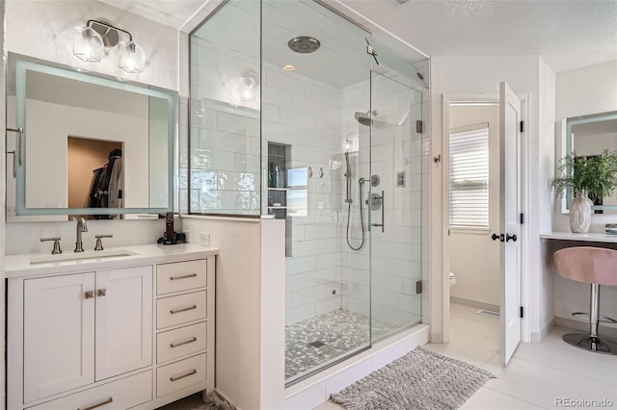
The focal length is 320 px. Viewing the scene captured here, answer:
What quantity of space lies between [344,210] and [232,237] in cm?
127

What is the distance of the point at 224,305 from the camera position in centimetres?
189

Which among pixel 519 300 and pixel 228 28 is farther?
pixel 519 300

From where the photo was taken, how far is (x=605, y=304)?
2938mm

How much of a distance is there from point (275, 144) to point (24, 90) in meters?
1.53

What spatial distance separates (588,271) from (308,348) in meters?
2.29

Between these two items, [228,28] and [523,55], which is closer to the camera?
[228,28]

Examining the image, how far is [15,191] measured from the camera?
5.88ft

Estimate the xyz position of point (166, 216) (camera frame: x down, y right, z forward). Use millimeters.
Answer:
(79, -1017, 2299)

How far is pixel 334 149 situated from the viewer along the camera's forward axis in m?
2.91

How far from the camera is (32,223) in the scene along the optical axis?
186cm

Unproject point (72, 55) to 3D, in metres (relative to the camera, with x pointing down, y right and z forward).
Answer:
(-0.92, -1.45, 1.98)

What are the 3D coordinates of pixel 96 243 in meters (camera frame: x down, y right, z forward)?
(0.25, -1.33, 2.02)

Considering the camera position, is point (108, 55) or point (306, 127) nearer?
point (108, 55)

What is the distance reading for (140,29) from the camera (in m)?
2.24

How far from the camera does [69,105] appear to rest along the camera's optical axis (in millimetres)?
1972

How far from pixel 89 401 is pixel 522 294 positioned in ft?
10.5

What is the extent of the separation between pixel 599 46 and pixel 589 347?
2.47 metres

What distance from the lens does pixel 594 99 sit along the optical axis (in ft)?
9.66

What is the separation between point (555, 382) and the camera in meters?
2.14

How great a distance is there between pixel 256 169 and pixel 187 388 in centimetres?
134
